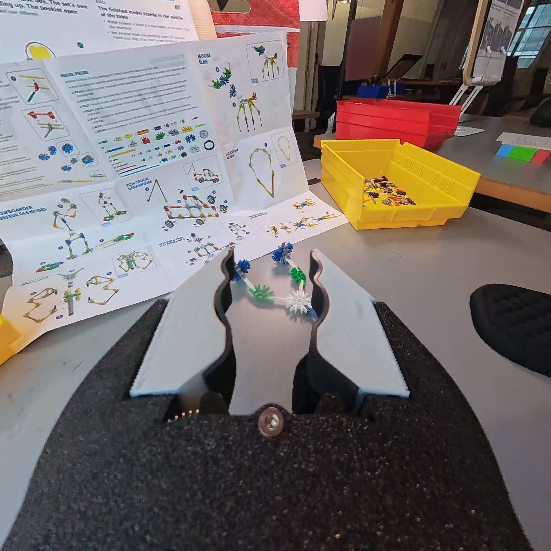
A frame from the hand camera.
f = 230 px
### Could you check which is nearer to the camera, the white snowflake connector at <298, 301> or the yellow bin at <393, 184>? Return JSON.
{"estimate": "white snowflake connector"}

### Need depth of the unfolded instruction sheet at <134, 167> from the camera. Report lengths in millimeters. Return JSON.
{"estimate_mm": 376}

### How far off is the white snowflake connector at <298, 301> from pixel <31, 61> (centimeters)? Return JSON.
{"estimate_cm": 42.1}

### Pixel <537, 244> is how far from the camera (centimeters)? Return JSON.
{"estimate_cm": 42.0}

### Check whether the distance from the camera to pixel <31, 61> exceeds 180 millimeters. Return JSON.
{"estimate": true}

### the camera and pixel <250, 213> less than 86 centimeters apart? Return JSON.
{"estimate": true}

